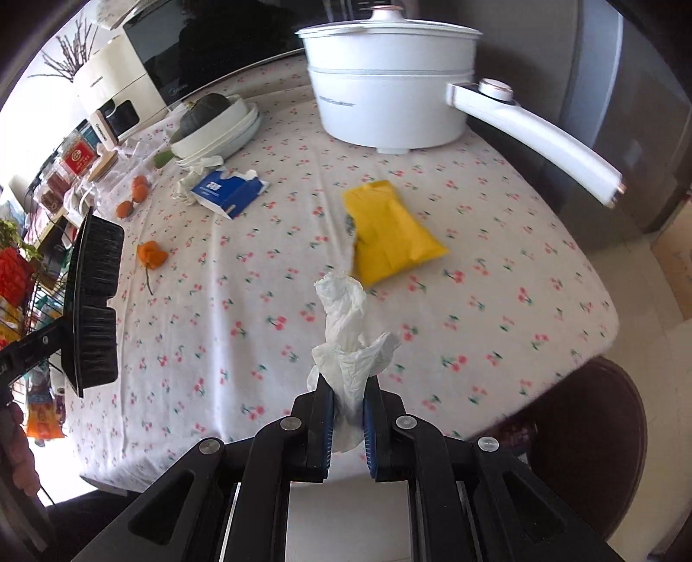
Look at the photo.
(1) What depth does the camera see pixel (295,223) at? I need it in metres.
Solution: about 0.263 m
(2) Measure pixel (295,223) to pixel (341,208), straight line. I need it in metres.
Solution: about 0.050 m
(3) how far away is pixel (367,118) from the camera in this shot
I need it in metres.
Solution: about 0.255 m
